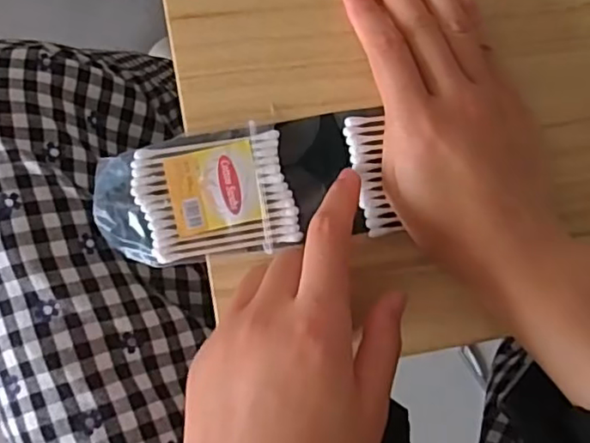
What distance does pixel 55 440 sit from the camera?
311 mm

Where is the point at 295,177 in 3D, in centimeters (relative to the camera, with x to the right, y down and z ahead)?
(0.0, -2.4, 30.1)

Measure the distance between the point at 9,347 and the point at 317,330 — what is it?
167 millimetres

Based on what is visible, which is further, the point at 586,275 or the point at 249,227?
the point at 249,227

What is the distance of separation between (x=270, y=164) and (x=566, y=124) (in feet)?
0.501

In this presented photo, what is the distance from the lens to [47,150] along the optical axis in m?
0.317

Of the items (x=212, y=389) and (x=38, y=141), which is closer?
(x=212, y=389)

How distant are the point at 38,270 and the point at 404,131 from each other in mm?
191

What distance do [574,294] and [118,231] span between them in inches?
8.27

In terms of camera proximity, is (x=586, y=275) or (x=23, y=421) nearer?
(x=586, y=275)

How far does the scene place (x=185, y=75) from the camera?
0.971 ft

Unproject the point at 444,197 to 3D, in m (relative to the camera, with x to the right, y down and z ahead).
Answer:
(0.065, -0.012, 0.262)

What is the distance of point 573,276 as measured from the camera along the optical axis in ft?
0.863

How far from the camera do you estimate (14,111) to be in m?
0.314

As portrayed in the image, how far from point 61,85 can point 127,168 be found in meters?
0.081

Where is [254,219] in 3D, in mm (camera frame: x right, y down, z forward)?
(-20, -3, 299)

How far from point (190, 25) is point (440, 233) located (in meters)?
0.159

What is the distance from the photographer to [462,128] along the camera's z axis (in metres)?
0.257

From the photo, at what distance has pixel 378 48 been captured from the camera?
0.860ft

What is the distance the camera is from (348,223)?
263mm

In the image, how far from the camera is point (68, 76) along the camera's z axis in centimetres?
33.4
